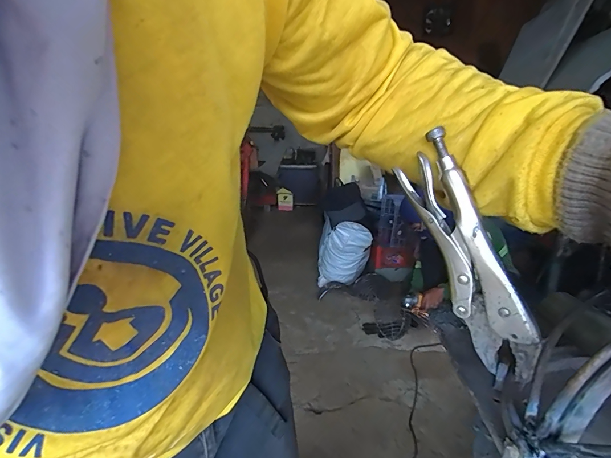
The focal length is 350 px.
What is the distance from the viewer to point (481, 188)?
0.762 ft

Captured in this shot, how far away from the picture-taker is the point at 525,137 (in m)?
0.20

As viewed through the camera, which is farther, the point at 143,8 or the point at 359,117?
the point at 359,117

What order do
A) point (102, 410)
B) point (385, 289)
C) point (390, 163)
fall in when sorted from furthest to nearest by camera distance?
point (385, 289) → point (390, 163) → point (102, 410)

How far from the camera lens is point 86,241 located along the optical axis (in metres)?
0.14

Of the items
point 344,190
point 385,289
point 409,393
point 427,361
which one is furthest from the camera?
point 344,190

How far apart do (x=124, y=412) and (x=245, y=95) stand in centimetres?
21.9

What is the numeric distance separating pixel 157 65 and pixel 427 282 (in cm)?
185.2

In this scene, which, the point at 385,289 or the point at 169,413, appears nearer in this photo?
the point at 169,413

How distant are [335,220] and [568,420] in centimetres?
233.3

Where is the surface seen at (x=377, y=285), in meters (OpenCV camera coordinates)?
(0.463, 0.364, 2.229)

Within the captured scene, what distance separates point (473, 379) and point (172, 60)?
0.930ft

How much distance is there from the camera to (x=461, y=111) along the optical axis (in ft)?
0.78

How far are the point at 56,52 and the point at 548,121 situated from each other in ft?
0.76

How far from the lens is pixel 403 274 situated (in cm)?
234.4

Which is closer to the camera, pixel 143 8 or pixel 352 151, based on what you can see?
pixel 143 8

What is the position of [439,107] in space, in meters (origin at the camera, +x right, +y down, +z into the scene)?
(0.095, -0.086, 0.247)

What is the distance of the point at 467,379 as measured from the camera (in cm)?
26.1

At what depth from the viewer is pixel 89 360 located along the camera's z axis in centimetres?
21.2

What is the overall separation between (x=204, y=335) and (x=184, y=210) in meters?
0.10

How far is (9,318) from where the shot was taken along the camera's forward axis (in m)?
0.12

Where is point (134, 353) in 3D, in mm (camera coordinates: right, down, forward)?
(-108, 79, 219)

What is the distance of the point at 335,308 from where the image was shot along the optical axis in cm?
210.9
